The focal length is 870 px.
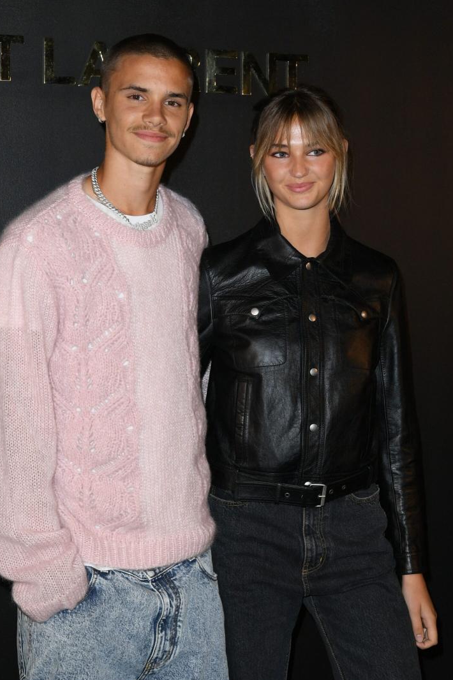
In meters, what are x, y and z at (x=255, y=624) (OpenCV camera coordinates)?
(0.07, 0.66, 2.01)

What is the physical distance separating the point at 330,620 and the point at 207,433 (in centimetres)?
54

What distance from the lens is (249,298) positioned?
83.5 inches

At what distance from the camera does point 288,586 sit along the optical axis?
2.03m

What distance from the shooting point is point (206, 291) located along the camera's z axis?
7.05 ft

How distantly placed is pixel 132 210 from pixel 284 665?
3.67 ft

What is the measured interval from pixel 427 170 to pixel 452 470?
98 cm

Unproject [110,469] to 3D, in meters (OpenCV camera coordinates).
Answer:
(-0.24, 0.27, 1.81)

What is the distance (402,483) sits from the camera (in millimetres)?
2229

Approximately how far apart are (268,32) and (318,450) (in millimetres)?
1273

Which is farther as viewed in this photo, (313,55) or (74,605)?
(313,55)

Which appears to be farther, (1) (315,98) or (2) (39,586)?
(1) (315,98)

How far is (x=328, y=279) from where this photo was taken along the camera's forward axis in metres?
2.15

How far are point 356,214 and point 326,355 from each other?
0.79 metres

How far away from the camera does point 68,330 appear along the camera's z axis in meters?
1.80

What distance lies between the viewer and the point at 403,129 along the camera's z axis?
272 centimetres

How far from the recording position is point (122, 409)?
1.82 meters

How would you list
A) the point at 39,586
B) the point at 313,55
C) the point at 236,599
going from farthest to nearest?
the point at 313,55 > the point at 236,599 > the point at 39,586

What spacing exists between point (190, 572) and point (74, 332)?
59cm

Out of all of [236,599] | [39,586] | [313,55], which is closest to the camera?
[39,586]

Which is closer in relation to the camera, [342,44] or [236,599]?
[236,599]

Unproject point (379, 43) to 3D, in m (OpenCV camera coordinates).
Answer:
(0.47, -0.91, 2.67)

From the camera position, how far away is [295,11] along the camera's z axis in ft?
8.49
